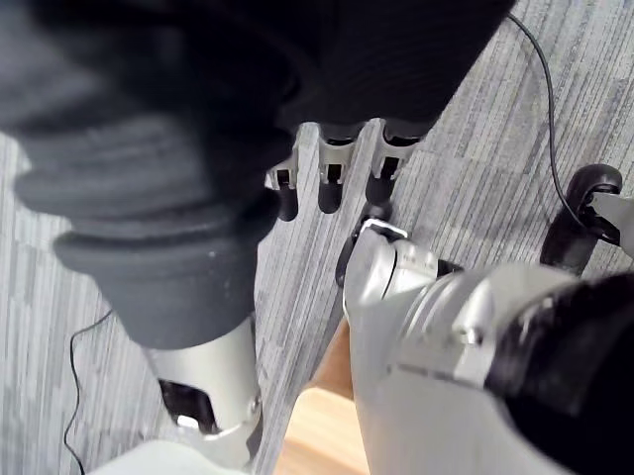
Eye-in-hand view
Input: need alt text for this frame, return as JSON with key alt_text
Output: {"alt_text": "Wrist camera view of white and black robot parts, including a dark ribbed sleeve, above a streaky grey floor with thin black cables."}
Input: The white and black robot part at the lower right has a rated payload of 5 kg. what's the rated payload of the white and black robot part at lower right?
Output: Its rated payload is 5 kg.
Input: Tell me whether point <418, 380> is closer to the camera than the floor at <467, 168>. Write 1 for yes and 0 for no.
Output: 1
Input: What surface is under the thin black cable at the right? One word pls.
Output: Floor
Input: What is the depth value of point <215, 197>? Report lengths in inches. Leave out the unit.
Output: 2.0
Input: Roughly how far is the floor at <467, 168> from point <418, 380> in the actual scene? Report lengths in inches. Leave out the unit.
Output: 19.7
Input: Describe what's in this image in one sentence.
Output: A close-up looking down past a dark ribbed sleeve, white and black robot parts and metallic finger-like pieces to a streaky grey floor, with thin black cables and a light wood-coloured surface at the bottom.
